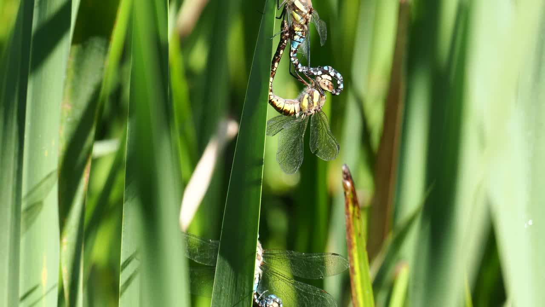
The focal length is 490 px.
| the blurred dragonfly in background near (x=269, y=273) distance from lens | 0.233 m |
